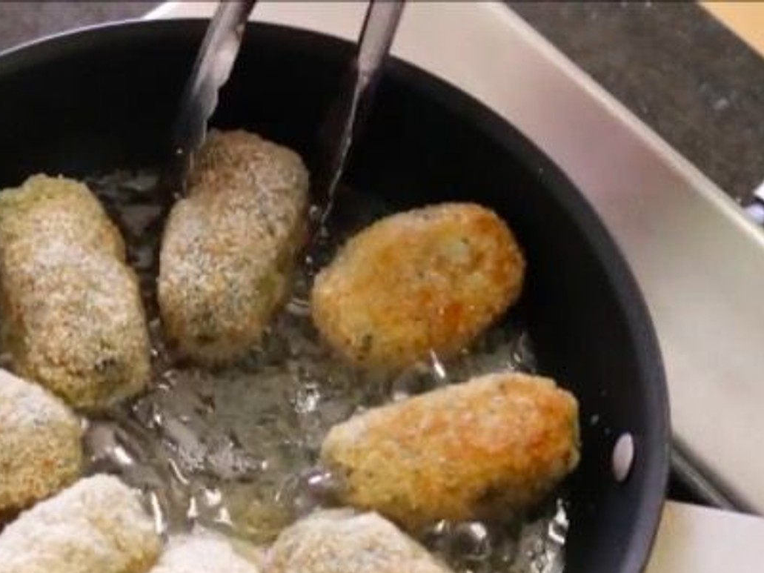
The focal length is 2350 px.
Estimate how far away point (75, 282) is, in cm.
73.0
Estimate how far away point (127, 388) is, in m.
0.730
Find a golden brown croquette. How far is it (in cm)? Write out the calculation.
Pixel: (457, 451)
Edge pixels: (332, 472), (579, 428)
Size in pixels = √((579 - 332)² + (472 - 428)²) = 251 px
Actual size ≈ 7.5 cm
Depth = focal length × actual size / size in pixels = 2350 × 7.5 / 251 = 70.2 cm
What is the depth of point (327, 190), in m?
0.771
